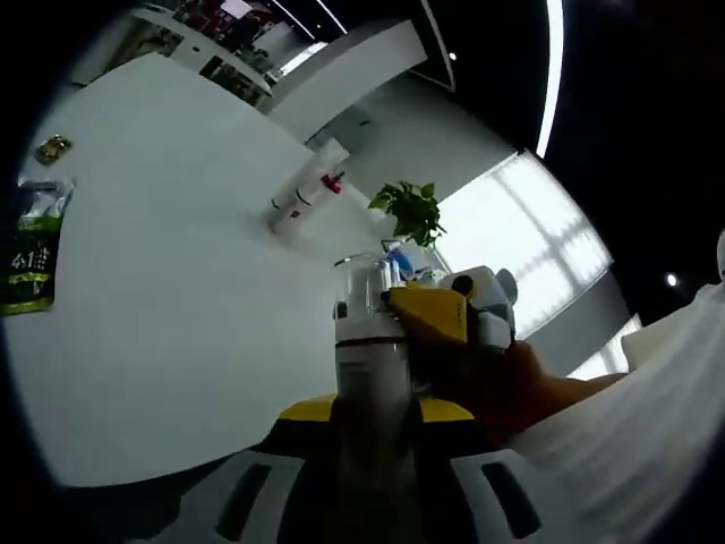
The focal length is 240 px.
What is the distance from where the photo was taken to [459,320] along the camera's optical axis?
4.39 inches

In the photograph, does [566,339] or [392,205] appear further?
[566,339]

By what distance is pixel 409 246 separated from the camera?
3.294ft

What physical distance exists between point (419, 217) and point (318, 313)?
911 mm

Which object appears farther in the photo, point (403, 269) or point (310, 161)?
point (403, 269)

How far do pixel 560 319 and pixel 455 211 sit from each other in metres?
1.75

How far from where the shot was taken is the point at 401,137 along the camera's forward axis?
9.278 feet

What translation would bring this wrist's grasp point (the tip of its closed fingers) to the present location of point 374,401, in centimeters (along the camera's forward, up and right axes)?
(-3.0, 0.1, 0.3)

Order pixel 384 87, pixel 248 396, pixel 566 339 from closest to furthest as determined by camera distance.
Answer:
1. pixel 248 396
2. pixel 566 339
3. pixel 384 87

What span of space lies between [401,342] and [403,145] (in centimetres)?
334.1

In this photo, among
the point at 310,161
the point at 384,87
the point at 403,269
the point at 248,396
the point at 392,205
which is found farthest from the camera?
the point at 384,87

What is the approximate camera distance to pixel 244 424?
6.43 inches

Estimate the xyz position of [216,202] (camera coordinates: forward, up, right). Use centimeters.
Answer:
(29.4, 12.8, -23.9)

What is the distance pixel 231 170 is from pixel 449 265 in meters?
2.52

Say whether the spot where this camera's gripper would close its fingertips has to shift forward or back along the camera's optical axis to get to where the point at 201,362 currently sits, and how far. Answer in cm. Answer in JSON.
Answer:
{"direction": "forward", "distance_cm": 4.0}

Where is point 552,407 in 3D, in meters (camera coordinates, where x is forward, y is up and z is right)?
(0.153, -0.112, 0.165)

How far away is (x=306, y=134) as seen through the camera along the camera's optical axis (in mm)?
2612

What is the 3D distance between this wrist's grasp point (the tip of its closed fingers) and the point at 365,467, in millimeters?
50

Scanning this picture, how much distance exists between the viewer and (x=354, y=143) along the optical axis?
3082mm

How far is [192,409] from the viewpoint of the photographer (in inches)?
5.13

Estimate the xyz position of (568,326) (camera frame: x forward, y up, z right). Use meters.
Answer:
(1.987, -0.455, 2.171)

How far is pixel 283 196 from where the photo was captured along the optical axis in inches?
14.56

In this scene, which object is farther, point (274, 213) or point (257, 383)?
point (274, 213)

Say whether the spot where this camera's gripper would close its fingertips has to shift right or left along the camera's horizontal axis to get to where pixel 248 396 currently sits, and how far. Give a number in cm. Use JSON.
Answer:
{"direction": "left", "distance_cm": 11.4}

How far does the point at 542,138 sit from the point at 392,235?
206.7 cm

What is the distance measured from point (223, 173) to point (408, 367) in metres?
0.45

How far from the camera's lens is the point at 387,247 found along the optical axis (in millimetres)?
1129
